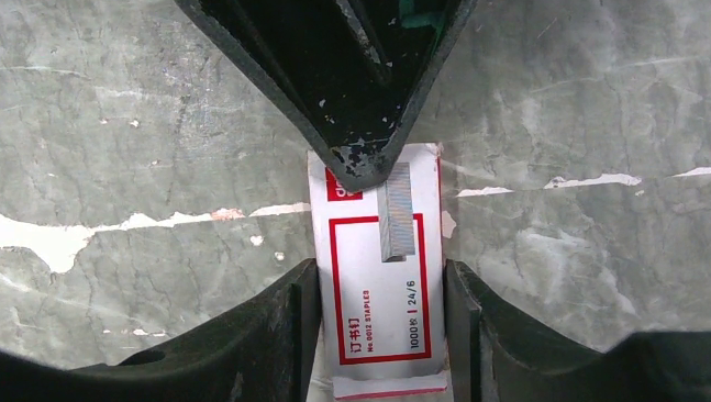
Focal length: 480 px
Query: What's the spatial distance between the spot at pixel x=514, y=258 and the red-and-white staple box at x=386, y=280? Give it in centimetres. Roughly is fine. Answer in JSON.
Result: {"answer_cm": 4}
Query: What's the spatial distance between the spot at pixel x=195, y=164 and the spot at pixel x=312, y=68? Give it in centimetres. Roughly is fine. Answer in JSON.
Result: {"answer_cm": 7}
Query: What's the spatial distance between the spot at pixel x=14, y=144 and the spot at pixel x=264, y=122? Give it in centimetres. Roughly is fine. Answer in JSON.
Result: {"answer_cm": 8}
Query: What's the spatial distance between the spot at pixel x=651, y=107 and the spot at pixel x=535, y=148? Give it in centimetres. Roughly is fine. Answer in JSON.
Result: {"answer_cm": 4}
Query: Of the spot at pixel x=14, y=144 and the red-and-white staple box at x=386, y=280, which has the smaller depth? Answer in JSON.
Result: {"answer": "red-and-white staple box at x=386, y=280"}
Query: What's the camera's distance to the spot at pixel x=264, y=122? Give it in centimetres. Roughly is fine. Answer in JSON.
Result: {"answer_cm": 15}
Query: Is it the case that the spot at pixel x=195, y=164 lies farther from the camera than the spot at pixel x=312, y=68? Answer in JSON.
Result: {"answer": true}
